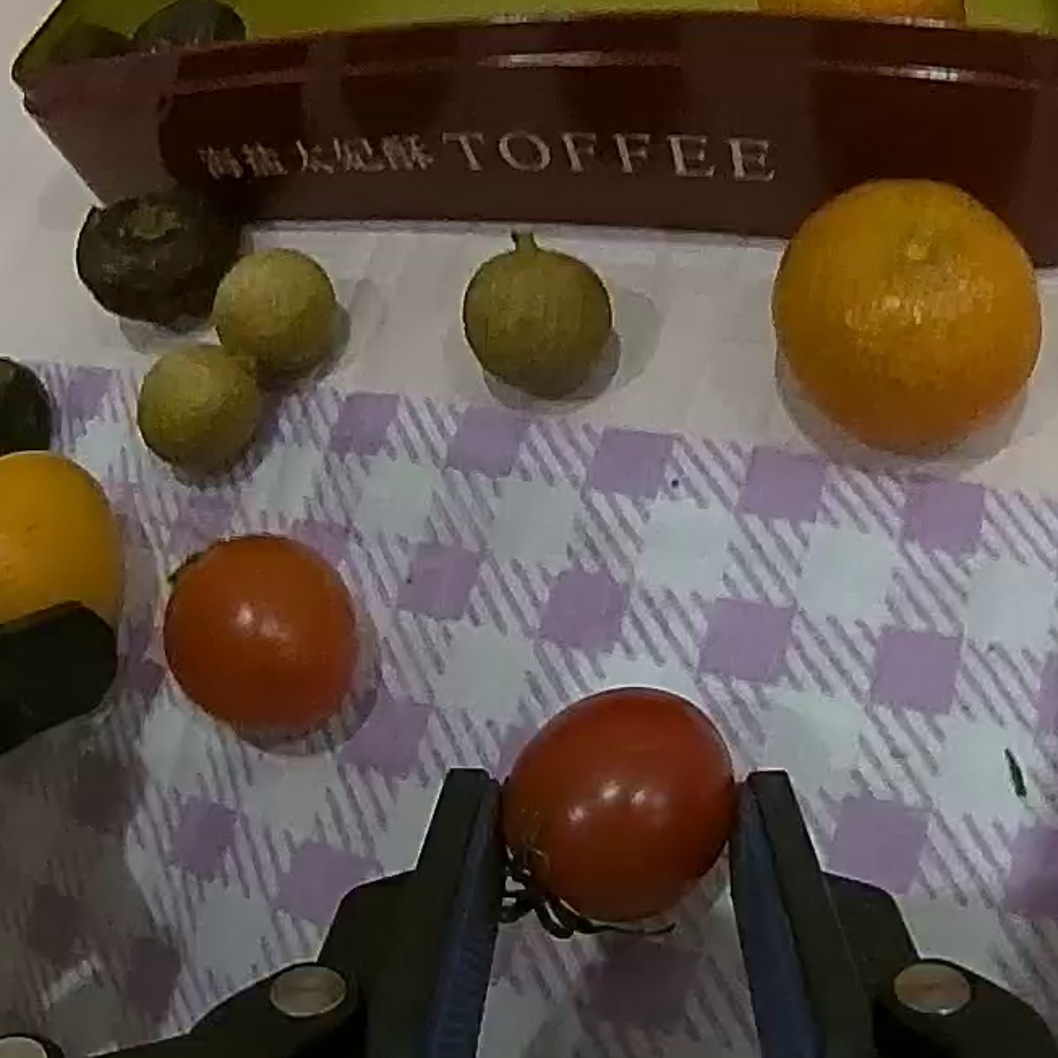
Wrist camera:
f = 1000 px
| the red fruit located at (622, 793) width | 1 inch |
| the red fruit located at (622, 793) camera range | 4 inches |
